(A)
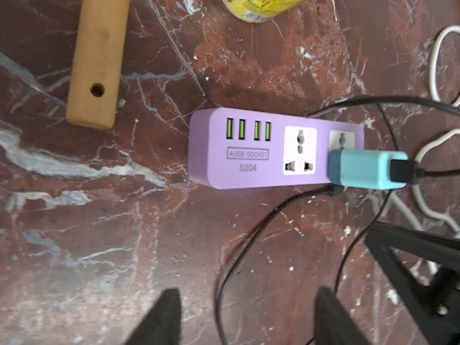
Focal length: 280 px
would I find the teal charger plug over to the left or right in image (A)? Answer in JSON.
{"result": "right"}
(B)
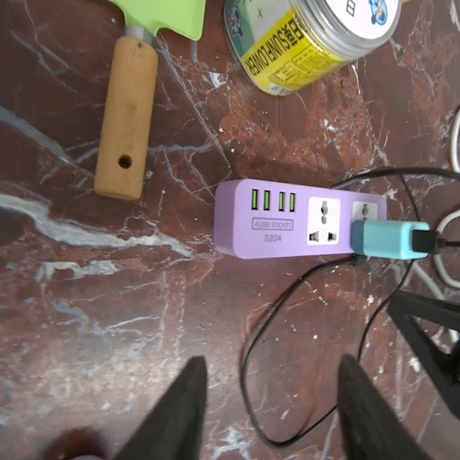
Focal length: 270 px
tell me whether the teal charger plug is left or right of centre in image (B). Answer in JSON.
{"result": "right"}
